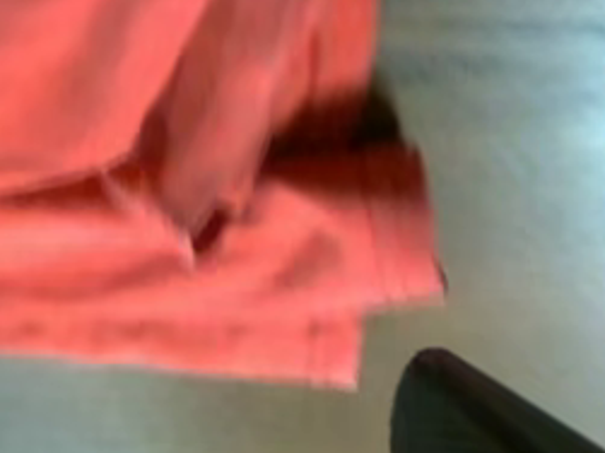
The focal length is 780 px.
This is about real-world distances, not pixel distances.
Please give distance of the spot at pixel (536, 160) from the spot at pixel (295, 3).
8.7 cm.
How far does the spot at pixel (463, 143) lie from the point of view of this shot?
21.6 cm.
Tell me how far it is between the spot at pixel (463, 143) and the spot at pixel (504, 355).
8.8 cm.
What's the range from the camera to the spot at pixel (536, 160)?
21.9 cm.
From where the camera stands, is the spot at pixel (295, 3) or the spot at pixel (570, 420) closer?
The spot at pixel (295, 3).
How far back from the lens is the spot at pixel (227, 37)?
16.9 cm.
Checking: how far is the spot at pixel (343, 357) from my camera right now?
25.9 cm.
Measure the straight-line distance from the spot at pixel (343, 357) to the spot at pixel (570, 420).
8.8 cm.
